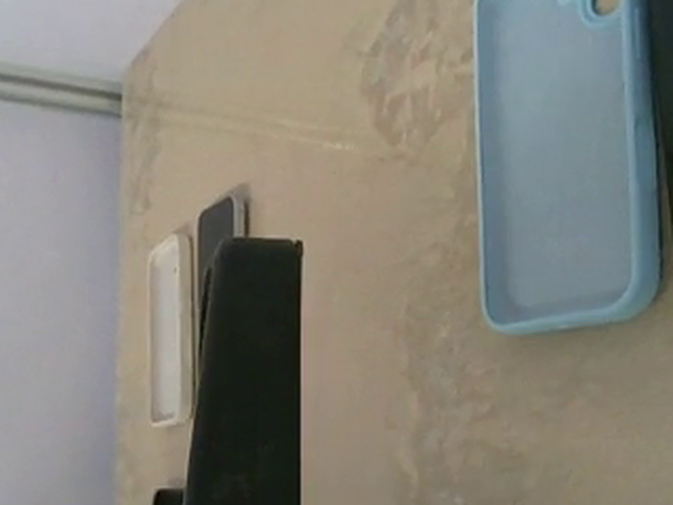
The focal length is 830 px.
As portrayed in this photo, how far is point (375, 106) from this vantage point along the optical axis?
0.45m

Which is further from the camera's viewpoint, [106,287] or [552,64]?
[106,287]

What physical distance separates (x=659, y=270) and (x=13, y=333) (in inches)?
26.69

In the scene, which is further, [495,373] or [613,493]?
[495,373]

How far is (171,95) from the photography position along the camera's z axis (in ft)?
2.38

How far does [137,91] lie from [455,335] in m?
0.55

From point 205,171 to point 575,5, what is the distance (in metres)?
0.37

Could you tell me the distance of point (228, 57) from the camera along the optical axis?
620mm

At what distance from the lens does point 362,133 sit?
0.45 meters

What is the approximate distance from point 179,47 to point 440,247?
16.22 inches

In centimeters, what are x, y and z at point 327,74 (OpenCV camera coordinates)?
(-0.7, -10.1, 49.4)

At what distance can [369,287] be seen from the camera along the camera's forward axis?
1.424 ft

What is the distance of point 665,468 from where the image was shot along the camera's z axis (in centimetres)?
27.5

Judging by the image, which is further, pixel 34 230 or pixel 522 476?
pixel 34 230

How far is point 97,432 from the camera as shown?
0.83m

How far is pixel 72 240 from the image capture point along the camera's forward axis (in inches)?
33.45

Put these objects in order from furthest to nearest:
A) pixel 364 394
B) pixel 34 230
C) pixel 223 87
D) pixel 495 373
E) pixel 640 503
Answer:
1. pixel 34 230
2. pixel 223 87
3. pixel 364 394
4. pixel 495 373
5. pixel 640 503

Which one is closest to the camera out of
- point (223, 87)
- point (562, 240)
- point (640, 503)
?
point (640, 503)

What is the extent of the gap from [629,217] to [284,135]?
28.2 centimetres

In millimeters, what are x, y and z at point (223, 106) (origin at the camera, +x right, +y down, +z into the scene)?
(-85, -107, 620)

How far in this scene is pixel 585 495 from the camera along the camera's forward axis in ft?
0.99

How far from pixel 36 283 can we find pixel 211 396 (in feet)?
2.57

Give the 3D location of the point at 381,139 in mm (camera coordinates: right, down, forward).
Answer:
(22, -56, 437)
